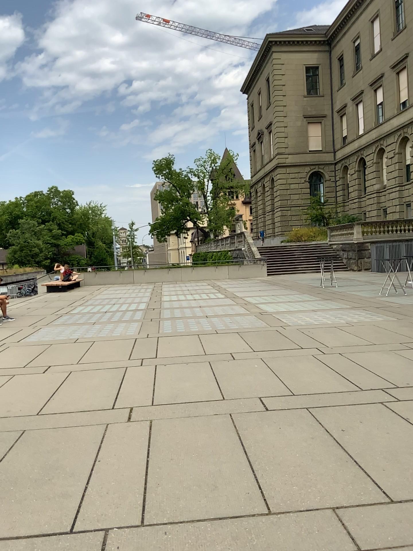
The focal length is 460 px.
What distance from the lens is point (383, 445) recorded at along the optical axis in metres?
3.48

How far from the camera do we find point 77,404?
466 cm

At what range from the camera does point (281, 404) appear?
175 inches

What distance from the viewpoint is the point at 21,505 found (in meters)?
2.87

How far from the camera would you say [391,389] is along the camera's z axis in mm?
4777

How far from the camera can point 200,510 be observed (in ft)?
8.94

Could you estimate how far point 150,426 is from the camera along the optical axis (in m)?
4.03

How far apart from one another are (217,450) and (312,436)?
0.79 metres

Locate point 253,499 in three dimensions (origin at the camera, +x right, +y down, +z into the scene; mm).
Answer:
(285, 1383, 2812)

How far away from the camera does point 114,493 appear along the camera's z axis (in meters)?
2.95

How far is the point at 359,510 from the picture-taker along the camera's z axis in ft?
8.72

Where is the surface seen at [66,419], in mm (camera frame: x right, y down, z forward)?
(-1312, 1359, 4273)

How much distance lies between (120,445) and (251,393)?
1.62 meters

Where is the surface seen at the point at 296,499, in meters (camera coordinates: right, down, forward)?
(0.55, 1.37, 2.79)
